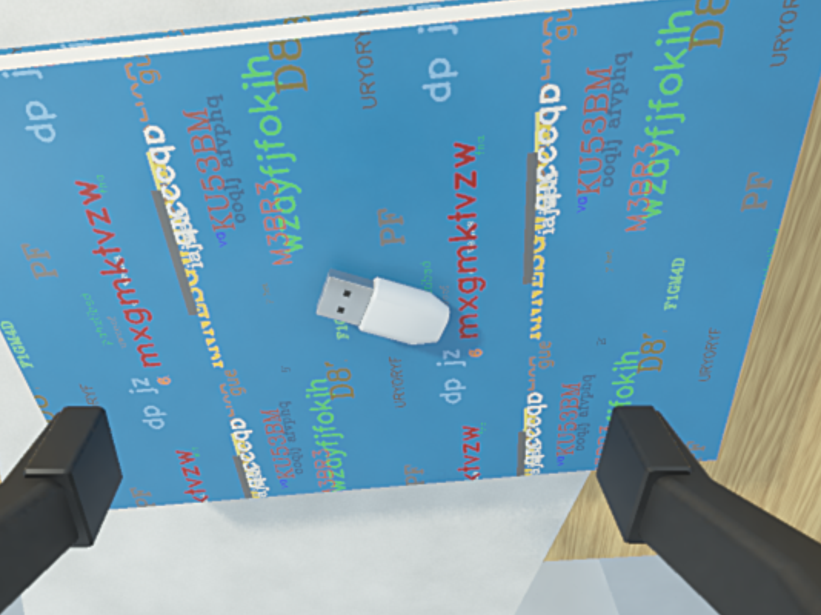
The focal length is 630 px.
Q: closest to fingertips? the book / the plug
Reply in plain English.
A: Between the book and the plug, the end effector is closest to the plug.
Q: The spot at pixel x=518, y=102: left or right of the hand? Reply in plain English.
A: Aligning the TCP with the spot at pixel x=518, y=102 requires a shift to the right.
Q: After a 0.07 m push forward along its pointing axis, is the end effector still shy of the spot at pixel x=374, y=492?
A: Yep.
